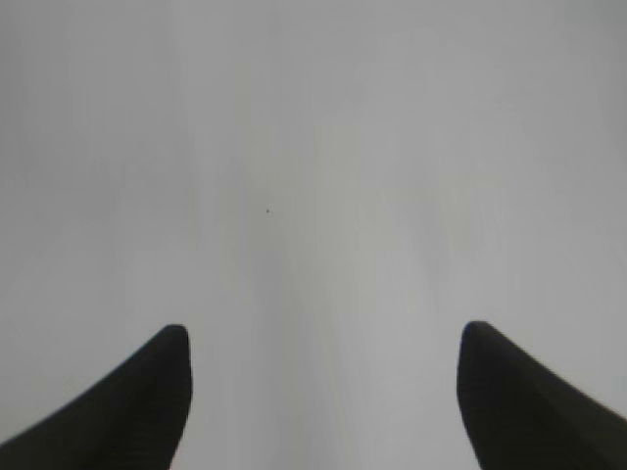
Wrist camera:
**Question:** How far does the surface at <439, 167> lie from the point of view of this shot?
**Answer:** 267 millimetres

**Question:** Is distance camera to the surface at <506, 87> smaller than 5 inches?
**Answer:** nope

